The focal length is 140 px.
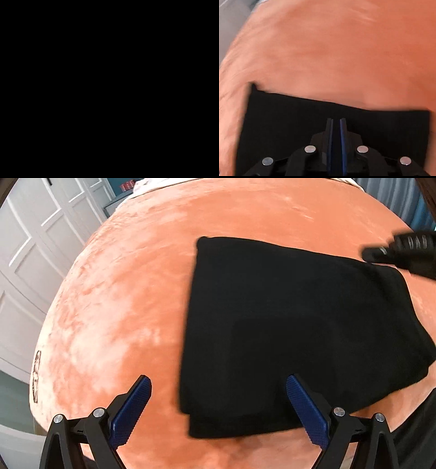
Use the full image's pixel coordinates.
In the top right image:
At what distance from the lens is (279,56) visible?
349 mm

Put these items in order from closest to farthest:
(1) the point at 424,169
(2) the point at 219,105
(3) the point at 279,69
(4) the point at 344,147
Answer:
(4) the point at 344,147, (1) the point at 424,169, (3) the point at 279,69, (2) the point at 219,105

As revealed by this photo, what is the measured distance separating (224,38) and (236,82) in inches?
44.04

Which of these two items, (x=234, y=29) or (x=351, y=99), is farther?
(x=234, y=29)

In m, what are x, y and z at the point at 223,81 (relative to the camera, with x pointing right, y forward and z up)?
(-0.456, 0.482, 0.028)

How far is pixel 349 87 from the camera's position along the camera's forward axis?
22.0cm

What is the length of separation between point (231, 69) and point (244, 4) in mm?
1443

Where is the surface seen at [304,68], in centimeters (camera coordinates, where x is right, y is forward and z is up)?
(-4.8, 28.5, 4.1)

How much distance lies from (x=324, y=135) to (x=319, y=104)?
0.412ft

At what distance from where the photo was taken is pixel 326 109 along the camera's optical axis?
0.700 feet

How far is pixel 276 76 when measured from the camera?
1.035 ft

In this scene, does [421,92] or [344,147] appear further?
[421,92]

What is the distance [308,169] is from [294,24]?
433 mm

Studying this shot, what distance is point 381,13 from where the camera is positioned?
270mm

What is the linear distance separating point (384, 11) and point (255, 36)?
51.5 cm

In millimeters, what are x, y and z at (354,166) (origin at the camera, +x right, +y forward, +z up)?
(15, 68, -44)

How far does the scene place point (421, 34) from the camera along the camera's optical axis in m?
0.203

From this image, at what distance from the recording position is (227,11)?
1073 mm

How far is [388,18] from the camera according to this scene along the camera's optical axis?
25.3 cm

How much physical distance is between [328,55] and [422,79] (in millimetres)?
178

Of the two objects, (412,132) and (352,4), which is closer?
(412,132)

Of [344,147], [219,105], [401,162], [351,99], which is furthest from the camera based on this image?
[219,105]

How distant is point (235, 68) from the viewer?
0.470 meters
